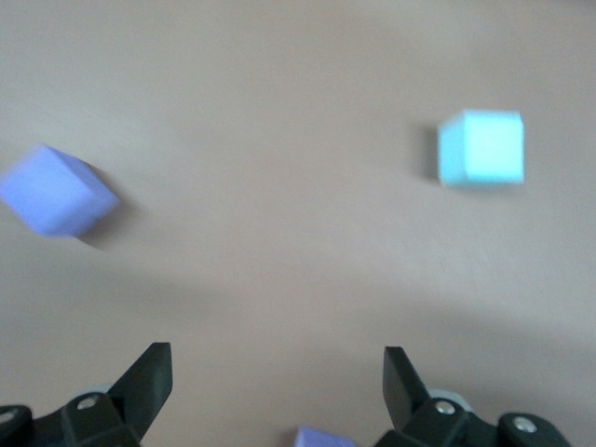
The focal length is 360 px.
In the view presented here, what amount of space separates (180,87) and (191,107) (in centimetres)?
2.5

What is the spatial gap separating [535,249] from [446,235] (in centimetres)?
10.9

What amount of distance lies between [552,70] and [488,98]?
0.285 feet

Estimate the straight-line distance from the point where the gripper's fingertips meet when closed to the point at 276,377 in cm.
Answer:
24.6

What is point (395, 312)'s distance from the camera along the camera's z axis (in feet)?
1.314

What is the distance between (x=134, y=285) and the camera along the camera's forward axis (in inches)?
14.88

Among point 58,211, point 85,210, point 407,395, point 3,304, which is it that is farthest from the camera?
point 3,304

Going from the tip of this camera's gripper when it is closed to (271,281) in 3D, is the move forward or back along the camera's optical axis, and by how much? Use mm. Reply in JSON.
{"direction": "forward", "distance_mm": 226}

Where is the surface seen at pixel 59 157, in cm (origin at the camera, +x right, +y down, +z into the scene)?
(-21.6, -6.2, 32.0)

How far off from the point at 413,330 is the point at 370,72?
0.292 m

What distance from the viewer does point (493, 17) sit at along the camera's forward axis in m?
0.415

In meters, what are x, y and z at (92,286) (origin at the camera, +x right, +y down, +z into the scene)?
(-0.218, 0.062, 0.374)

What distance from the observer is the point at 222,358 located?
0.384 m

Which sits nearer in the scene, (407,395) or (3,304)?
(407,395)

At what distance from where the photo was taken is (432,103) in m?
0.408

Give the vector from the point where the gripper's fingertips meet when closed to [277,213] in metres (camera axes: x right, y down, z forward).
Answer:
(-0.016, -0.077, 0.227)

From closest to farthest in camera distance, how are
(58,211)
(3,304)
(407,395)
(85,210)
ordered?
1. (407,395)
2. (58,211)
3. (85,210)
4. (3,304)

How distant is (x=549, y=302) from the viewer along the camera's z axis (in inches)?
16.36

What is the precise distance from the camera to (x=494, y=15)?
0.415 metres

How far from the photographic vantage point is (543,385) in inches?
16.26

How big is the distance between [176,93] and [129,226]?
0.150 m

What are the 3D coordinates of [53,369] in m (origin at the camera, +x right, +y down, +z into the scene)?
(-0.256, 0.147, 0.370)

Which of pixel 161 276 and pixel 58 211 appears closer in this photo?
pixel 58 211

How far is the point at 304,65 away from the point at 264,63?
0.044m

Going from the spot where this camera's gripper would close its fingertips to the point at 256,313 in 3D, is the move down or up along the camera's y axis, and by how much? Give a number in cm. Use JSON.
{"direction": "down", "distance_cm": 3.0}

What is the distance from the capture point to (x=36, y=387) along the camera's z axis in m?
0.368

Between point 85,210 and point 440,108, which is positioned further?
point 440,108
